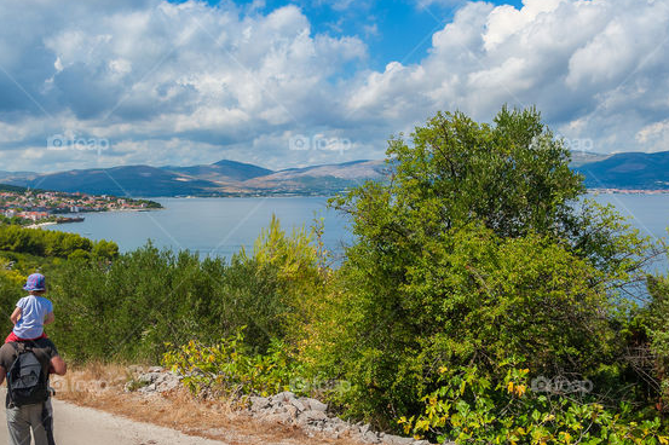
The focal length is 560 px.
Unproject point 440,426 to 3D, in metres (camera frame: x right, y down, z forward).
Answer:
(1.53, 2.95, 8.61)

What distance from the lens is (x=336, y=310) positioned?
9.73 m

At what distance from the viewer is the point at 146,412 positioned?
976 cm

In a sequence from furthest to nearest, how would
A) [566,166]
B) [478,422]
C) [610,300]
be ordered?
[566,166] → [610,300] → [478,422]

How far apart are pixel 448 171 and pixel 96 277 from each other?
471 inches

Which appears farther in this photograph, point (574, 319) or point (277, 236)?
point (277, 236)

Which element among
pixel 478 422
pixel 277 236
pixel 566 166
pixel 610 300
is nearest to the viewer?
pixel 478 422

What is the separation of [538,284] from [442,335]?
5.41 ft

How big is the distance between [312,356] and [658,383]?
614 cm

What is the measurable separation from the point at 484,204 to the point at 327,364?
171 inches

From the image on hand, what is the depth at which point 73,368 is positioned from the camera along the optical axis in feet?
50.2

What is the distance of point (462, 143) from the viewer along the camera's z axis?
1162 cm

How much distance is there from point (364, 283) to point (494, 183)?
3804 mm

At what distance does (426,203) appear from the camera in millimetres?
9900

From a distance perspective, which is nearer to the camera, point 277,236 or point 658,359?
point 658,359

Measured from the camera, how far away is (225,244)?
2165 inches

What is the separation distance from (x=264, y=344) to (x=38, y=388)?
10.6 metres

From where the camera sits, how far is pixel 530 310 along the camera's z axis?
28.8 feet

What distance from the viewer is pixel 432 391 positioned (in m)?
9.24

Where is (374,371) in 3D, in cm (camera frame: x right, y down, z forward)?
(59, 230, 900)

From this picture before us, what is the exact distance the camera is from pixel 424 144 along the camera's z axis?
36.9 feet

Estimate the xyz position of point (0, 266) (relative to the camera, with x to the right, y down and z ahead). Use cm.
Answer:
(-3486, 458, 5631)

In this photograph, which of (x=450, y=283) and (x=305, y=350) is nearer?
(x=450, y=283)
